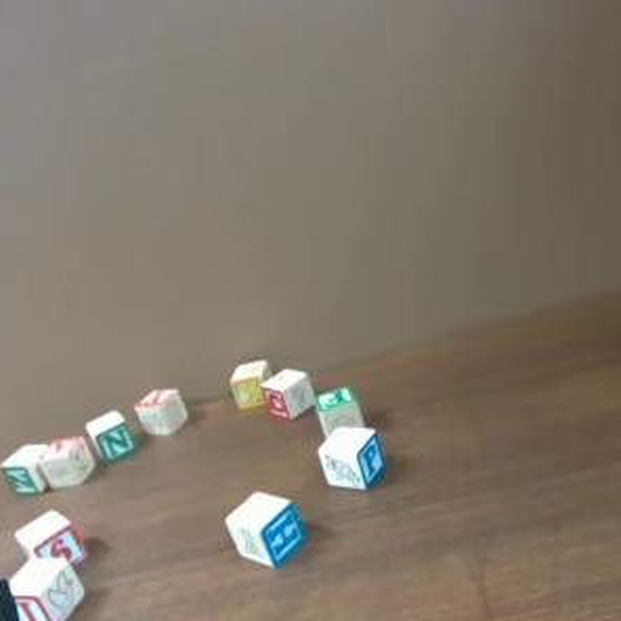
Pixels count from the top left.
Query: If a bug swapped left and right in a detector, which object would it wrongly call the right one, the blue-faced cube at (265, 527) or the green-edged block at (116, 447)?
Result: The green-edged block
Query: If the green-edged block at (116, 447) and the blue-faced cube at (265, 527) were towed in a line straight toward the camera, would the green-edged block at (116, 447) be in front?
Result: No
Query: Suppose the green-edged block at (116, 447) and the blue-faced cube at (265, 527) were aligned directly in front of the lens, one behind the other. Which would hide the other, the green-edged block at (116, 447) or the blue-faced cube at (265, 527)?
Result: The blue-faced cube
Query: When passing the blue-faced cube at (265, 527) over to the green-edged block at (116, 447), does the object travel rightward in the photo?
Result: No
